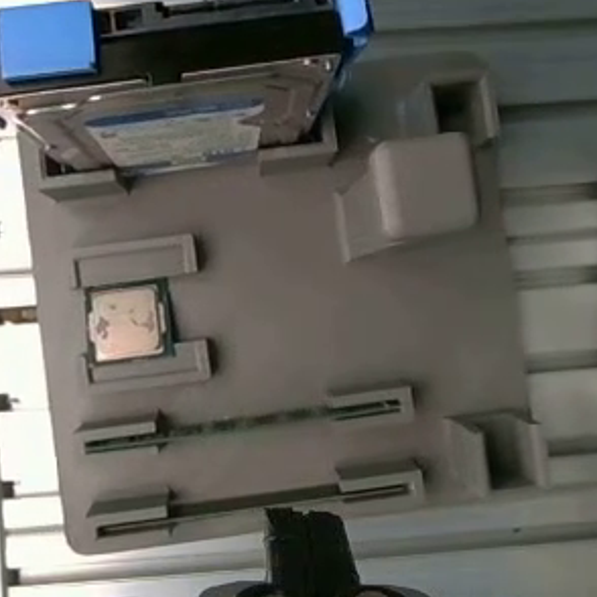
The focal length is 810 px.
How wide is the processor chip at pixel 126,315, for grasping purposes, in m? 0.035 metres.
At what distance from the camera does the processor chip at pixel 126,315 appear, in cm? 35.4 centimetres.
